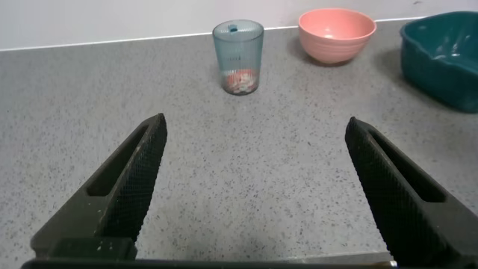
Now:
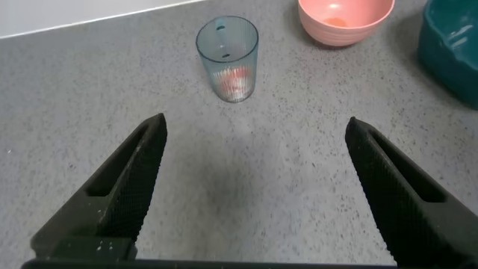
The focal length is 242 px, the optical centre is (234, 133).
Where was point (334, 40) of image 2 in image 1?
[329, 53]
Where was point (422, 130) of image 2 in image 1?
[412, 123]
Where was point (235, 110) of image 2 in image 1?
[239, 100]
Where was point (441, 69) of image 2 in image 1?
[422, 75]
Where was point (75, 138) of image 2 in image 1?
[90, 112]
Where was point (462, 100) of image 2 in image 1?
[446, 103]
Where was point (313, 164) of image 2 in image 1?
[309, 143]
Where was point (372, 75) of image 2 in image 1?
[363, 84]
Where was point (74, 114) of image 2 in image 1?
[94, 96]
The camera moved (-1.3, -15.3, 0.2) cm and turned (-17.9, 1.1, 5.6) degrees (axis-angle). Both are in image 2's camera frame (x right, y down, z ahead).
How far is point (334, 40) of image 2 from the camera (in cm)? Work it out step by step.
In image 1: (329, 53)
Lens distortion: small
Without the rotation = (329, 53) rotated by (17.9, -1.1, -5.6) degrees = (327, -54)
Disparity in y = -54 − 40 = -94 px
Pixels from centre = -54 − 133 = -187 px
Depth = (focal length × move down − pixels from centre × move ahead) / disparity = (242 × (-15.3) − (-187) × 0.2) / (-94) = (-3702.6 − (-37.4)) / (-94) = -3665.2 / (-94) = 39.0 cm
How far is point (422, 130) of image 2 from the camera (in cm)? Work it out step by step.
In image 1: (412, 123)
Lens distortion: small
Without the rotation = (412, 123) rotated by (17.9, -1.1, -5.6) degrees = (412, 26)
Disparity in y = 26 − 130 = -104 px
Pixels from centre = 26 − 133 = -107 px
Depth = (focal length × move down − pixels from centre × move ahead) / disparity = (242 × (-15.3) − (-107) × 0.2) / (-104) = (-3702.6 − (-21.4)) / (-104) = -3681.2 / (-104) = 35.4 cm
